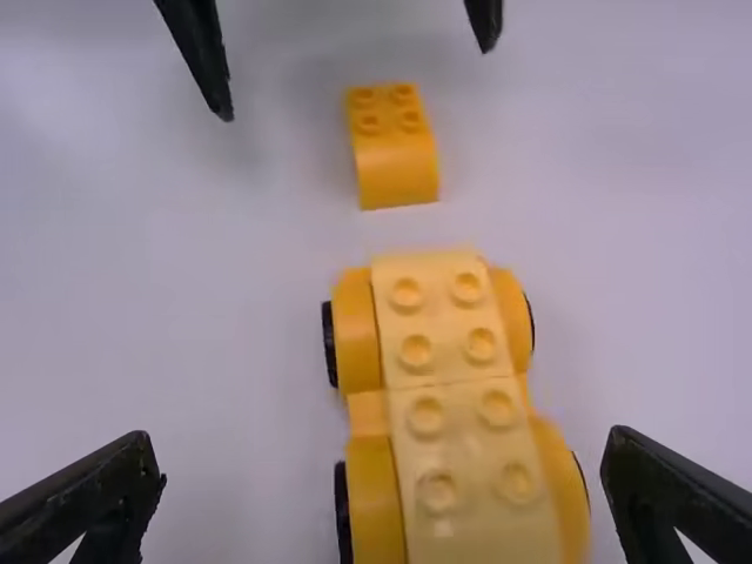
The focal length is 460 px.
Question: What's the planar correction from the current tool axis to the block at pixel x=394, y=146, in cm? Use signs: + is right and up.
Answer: (0.5, 4.5)

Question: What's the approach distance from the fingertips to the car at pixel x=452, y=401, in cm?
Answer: 1.5

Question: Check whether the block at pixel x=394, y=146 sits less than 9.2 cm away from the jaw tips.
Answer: No

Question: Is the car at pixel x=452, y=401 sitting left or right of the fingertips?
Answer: right

